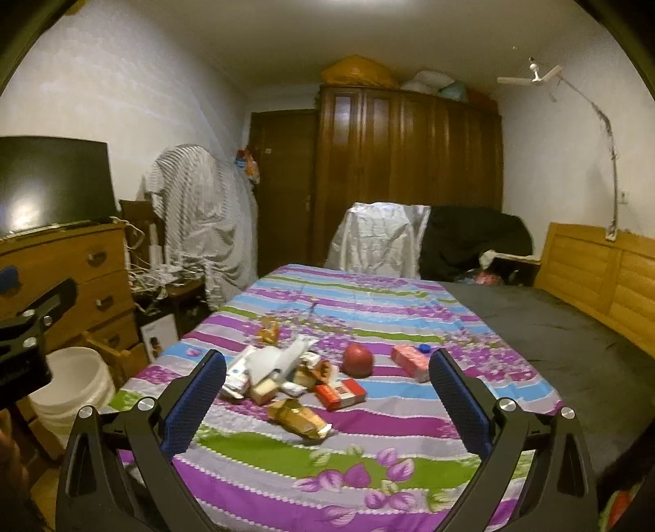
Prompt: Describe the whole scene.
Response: A bedroom is seen from a gripper whose dark jaws reach in from the bottom of the view. A colorful striped and floral cloth is spread out in the middle with a pile of small packets and other items on it. Wooden furniture, a television and a covered heap of things stand around the room.

Prompt: nearer the camera? the spot at pixel 246,121 or the spot at pixel 147,251
Use a full sentence.
Response: Of the spot at pixel 246,121 and the spot at pixel 147,251, the one in front from the camera's view is the spot at pixel 147,251.

Prompt: Which one is deeper in the image, the red packet seen at 339,393 or the gold wrapper seen at 298,419? Use a full sentence.
Response: Of the pair the gold wrapper seen at 298,419 and the red packet seen at 339,393, the one farther out is the red packet.

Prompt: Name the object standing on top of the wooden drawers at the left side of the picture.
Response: It is a flat-screen television.

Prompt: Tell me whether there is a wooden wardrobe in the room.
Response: Yes, there is.

Prompt: What's farther from the viewpoint: the spot at pixel 371,262 or the spot at pixel 404,388? Use a full sentence.
Response: Of the spot at pixel 371,262 and the spot at pixel 404,388, the camera is farther from the spot at pixel 371,262.

